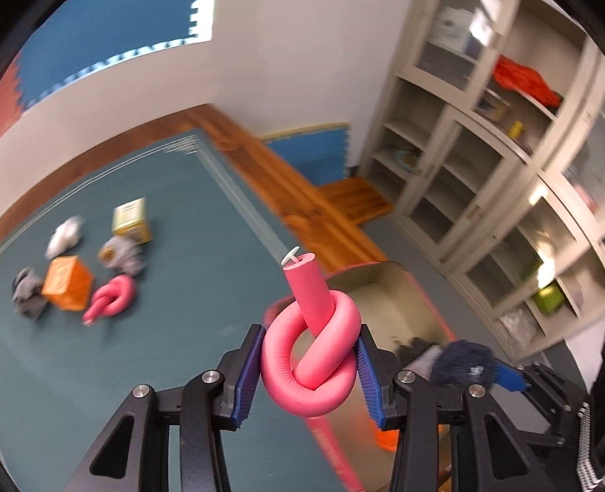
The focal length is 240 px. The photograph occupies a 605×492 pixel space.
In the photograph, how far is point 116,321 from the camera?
0.232 metres

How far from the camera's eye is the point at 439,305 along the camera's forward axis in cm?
118.9

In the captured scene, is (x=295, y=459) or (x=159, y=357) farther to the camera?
(x=159, y=357)

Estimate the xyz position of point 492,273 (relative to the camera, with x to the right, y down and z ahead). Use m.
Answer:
(1.222, 0.145, 1.203)

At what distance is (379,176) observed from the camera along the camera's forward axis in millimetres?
1726

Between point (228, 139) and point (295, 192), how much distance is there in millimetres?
239

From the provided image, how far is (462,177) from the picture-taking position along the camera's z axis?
104.7 cm

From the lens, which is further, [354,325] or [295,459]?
[295,459]

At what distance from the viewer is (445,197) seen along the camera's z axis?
4.301 feet

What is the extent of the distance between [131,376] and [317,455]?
0.227 meters

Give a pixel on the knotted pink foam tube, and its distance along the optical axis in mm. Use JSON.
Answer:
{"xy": [311, 357], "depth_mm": 94}

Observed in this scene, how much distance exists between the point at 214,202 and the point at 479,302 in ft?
4.944

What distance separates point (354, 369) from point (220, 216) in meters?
0.315

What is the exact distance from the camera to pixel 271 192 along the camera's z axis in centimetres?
41.0

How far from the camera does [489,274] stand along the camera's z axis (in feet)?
4.036

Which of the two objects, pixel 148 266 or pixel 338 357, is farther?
pixel 148 266

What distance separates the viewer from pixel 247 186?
40.6 cm

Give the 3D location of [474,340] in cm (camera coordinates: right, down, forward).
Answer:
(100.7, 52.7, 107.6)
